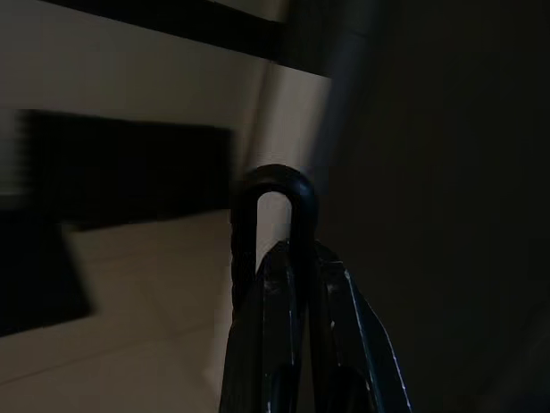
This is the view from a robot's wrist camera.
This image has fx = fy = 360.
Using depth, how far is point x=271, y=259 from point x=388, y=368 (cm)?
Answer: 3.7cm.
Using depth, how far is point x=275, y=96 from point x=273, y=275 (cm)?
Answer: 71.7cm.
Using depth, how far is point x=326, y=83 from point x=275, y=140 (cm)?
Answer: 15.4cm.
As seen in the photo, which lies farther from the camera: point x=388, y=368 or point x=275, y=140?
Answer: Point x=275, y=140.
So is point x=271, y=259 further from the camera than 5cm, would you say? True or false?
Answer: True.
Camera-to-point x=326, y=83 range (cm)?
Answer: 69.9cm.
